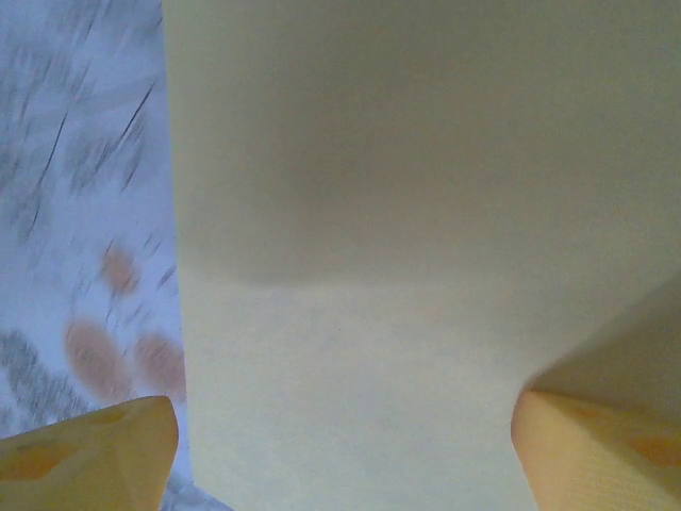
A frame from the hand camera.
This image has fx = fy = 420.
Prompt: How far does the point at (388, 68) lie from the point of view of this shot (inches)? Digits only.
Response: 3.2

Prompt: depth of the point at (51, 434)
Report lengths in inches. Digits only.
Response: 2.8

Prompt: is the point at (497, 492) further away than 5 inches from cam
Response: No

